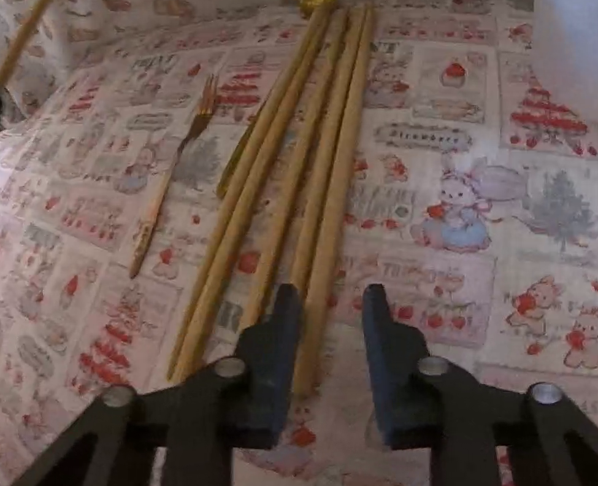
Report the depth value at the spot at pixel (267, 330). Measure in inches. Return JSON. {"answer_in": 3.9}
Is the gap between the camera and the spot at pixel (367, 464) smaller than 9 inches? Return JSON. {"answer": true}
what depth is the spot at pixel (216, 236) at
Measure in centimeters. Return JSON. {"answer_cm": 16.5}
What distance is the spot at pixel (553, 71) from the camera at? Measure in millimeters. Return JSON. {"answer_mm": 134}
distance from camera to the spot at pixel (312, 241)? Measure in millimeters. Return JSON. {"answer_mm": 149}
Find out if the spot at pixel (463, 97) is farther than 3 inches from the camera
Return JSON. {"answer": true}
